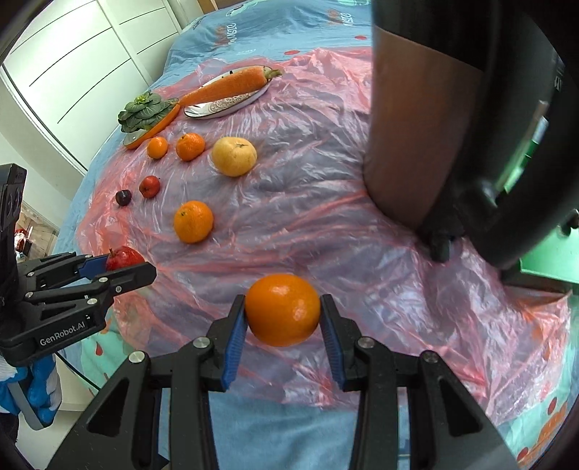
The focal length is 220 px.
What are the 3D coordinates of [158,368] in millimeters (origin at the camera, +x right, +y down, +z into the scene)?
(-48, 48, 65)

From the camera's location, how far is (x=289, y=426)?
5.12 inches

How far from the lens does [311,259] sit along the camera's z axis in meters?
0.182

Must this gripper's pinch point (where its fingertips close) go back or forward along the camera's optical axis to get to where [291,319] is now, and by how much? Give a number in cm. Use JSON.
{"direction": "back", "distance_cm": 3.3}

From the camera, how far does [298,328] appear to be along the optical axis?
0.321ft

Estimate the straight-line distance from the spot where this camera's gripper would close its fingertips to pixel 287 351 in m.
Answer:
0.052

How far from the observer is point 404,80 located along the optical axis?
0.284 feet

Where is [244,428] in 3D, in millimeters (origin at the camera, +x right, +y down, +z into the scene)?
(-33, 155, 135)

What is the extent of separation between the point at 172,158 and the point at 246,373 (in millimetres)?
324

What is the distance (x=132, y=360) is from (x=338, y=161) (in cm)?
23.6

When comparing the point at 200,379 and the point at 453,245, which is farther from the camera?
the point at 453,245

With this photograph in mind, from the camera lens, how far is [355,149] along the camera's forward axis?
0.224m

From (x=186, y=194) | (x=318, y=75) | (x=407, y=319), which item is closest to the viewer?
(x=407, y=319)

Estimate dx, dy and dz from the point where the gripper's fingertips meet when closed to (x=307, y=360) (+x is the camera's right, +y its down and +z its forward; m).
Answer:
(0.016, 0.051, 0.018)

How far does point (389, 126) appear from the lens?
129mm

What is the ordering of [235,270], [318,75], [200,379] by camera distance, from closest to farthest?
[200,379] → [235,270] → [318,75]

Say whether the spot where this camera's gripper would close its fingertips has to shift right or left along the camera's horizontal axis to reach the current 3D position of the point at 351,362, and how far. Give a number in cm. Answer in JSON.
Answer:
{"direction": "right", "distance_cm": 2.4}

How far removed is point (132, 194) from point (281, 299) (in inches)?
13.45

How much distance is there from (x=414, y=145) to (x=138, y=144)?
50.7 centimetres

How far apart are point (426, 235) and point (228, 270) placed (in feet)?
0.586

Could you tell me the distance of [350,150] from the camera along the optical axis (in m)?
0.223

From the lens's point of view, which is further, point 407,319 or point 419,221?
point 419,221

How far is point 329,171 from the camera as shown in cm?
21.7

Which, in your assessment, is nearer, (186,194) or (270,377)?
(270,377)

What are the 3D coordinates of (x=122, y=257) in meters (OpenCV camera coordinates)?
(-0.127, 0.012, 0.142)

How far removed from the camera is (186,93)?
1.431ft

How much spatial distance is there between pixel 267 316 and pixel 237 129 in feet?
0.915
